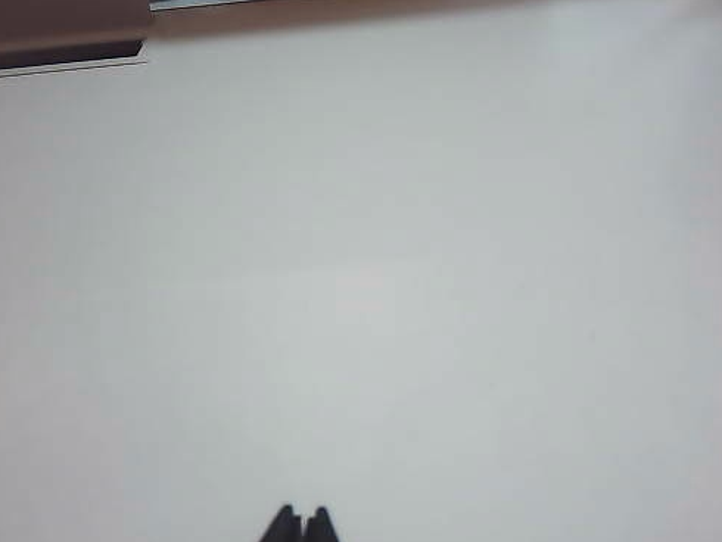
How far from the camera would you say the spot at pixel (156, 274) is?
35.0 cm

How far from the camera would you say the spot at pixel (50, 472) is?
25.4 cm

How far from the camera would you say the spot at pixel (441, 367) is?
27.9 cm

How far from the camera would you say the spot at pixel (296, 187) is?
40.8 cm

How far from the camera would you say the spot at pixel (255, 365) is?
29.0 cm

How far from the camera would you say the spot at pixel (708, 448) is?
23.7 cm

